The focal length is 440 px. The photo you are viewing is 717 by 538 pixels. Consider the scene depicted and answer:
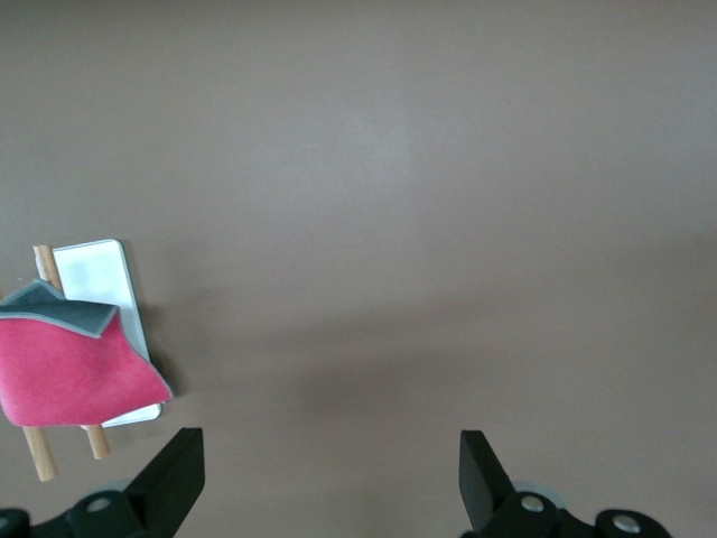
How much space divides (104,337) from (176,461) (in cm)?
42.7

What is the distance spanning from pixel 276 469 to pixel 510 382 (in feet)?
1.113

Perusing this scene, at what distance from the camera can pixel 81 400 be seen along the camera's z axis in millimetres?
466

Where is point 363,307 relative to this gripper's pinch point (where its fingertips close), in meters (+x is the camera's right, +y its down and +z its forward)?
(0.012, -0.019, 0.399)

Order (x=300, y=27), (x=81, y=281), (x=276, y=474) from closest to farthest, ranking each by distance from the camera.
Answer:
(x=300, y=27) < (x=81, y=281) < (x=276, y=474)

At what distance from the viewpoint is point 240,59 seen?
1.709ft

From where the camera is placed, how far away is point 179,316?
563 mm

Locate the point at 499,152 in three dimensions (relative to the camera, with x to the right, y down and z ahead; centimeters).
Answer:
(17.0, -15.0, 53.8)

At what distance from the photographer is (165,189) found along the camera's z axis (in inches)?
21.29

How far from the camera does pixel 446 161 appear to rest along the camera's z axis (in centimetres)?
53.9

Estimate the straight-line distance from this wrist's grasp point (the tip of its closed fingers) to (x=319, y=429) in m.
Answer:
0.449

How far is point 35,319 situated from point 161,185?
0.674 ft

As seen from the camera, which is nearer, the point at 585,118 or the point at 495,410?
the point at 585,118

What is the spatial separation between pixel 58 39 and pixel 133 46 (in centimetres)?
8.9

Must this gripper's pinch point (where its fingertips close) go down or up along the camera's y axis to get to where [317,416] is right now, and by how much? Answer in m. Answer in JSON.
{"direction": "down", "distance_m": 0.129}

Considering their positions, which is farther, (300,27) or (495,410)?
(495,410)

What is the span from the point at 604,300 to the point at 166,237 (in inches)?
22.51

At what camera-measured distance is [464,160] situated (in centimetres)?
53.9

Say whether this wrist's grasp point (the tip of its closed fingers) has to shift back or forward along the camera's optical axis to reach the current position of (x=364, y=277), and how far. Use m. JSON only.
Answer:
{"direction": "forward", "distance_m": 0.394}

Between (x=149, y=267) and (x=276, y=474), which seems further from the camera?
(x=276, y=474)

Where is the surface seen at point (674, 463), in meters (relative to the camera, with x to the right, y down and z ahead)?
(0.434, 0.263, 0.597)

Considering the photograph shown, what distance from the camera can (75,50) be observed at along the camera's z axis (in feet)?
1.699

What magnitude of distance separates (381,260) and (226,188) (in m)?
0.214

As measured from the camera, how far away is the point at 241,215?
0.546 meters

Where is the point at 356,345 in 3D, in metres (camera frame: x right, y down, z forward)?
(-0.007, 0.094, 0.570)

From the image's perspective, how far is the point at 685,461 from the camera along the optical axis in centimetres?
59.7

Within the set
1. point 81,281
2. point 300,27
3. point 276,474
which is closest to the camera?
point 300,27
